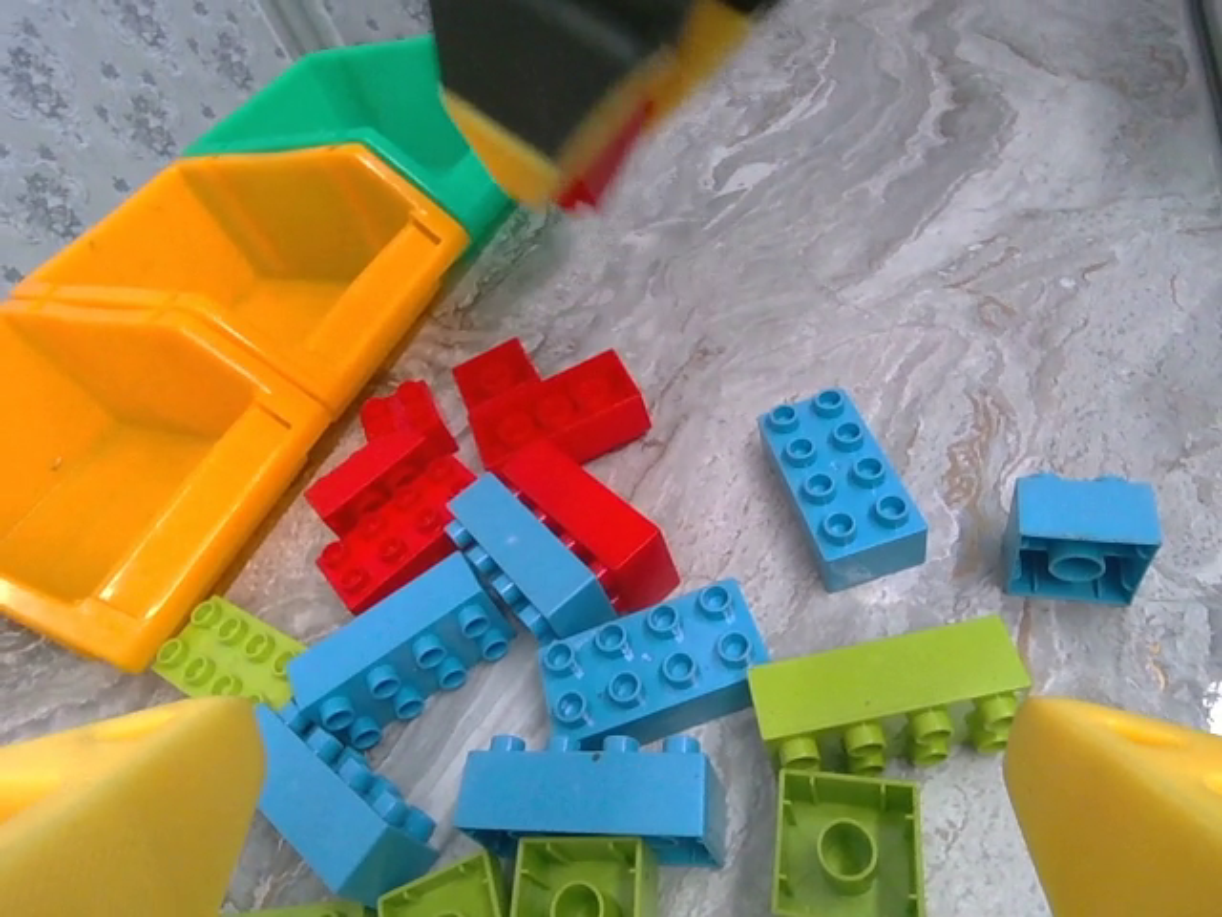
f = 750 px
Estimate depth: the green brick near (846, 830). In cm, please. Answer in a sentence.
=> From the viewpoint of this photo, the green brick near (846, 830) is 17.1 centimetres away.
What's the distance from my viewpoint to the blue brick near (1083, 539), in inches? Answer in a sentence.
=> Along the camera's viewing axis, the blue brick near (1083, 539) is 7.5 inches out.
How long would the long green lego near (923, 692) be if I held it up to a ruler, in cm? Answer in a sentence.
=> The longest side of the long green lego near (923, 692) is approximately 6.3 centimetres.
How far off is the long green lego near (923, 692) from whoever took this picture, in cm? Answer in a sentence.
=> The long green lego near (923, 692) lies at roughly 17.6 centimetres from the camera.
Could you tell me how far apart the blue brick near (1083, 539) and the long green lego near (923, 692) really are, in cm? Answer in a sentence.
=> The distance from the blue brick near (1083, 539) to the long green lego near (923, 692) is 6.0 centimetres.
